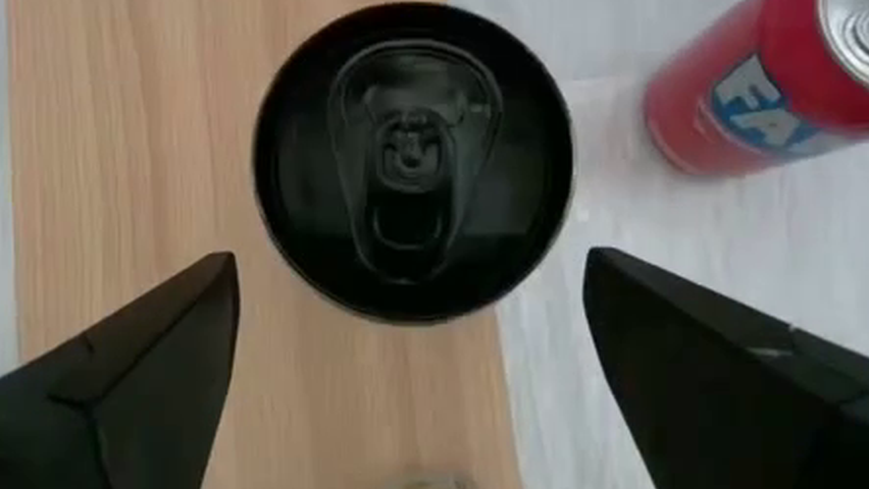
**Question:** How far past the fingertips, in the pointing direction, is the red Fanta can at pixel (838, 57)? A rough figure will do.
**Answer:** 0.09 meters

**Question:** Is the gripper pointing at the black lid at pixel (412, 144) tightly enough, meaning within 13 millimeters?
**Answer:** no

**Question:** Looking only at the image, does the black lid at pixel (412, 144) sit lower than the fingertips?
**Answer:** no

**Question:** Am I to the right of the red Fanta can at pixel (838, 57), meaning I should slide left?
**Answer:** no

